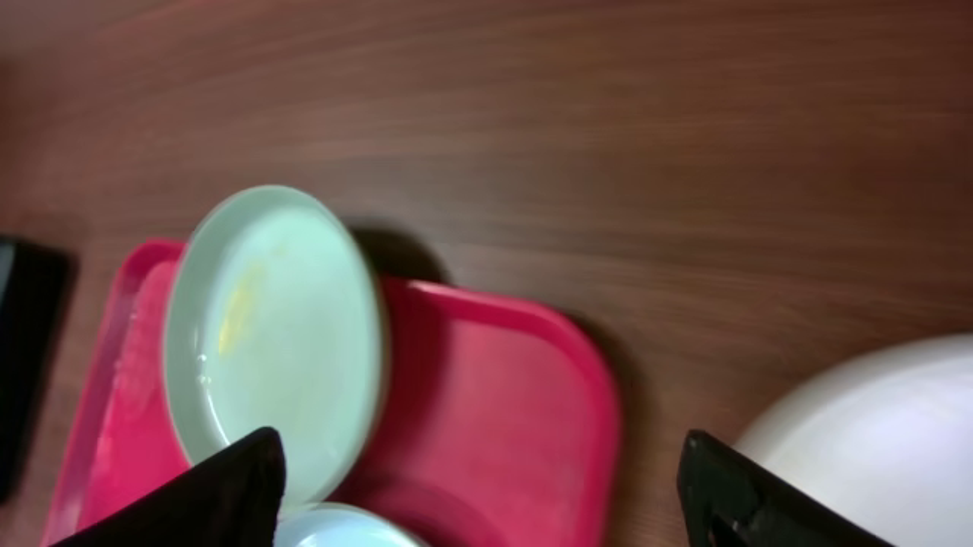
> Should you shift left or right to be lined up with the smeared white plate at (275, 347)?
left
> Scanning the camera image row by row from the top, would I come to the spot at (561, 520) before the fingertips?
no
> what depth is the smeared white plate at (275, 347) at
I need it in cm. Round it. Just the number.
30
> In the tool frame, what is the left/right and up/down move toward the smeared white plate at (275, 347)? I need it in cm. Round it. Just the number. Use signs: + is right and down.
(-13, 10)
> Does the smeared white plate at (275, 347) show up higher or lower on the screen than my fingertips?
higher
